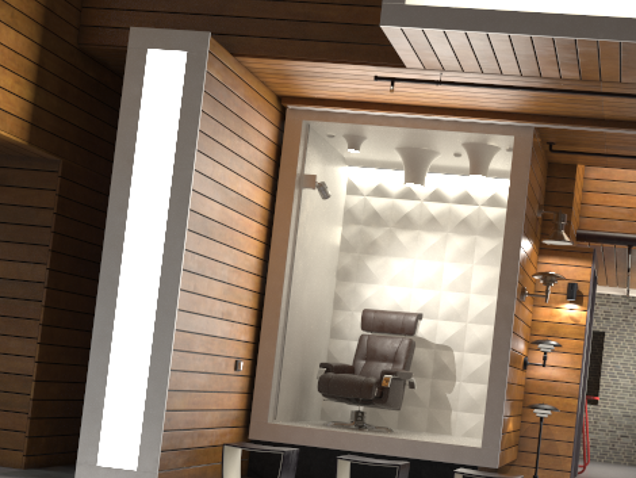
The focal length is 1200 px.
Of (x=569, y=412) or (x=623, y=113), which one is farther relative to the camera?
(x=569, y=412)

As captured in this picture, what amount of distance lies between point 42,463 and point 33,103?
102 inches

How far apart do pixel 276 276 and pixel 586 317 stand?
2987 millimetres

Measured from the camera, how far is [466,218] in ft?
36.3

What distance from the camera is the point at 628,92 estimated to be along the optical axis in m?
8.21

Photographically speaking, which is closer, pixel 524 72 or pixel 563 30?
pixel 563 30

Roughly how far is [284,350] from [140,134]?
244 centimetres

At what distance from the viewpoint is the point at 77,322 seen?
932 cm

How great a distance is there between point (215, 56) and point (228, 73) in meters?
0.26

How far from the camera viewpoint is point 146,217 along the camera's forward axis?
26.8ft

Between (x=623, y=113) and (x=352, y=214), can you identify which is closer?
(x=623, y=113)

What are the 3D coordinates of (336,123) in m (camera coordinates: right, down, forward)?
(0.16, -0.92, 9.82)

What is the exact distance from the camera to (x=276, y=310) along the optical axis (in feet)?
31.8

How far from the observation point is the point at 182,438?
326 inches

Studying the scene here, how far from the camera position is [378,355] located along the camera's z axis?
418 inches

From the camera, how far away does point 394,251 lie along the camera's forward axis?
11.2m

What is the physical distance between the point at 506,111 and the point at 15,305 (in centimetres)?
392

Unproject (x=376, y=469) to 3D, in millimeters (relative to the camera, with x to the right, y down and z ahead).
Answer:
(467, 1838, 9492)

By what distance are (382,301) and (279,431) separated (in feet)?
6.94

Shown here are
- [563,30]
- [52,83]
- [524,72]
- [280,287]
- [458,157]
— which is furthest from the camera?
[458,157]

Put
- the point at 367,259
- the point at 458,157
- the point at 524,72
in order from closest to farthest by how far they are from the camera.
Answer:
the point at 524,72 < the point at 458,157 < the point at 367,259

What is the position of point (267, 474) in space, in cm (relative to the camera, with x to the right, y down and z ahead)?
(-41, 191, 971)

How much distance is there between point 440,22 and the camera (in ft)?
24.2
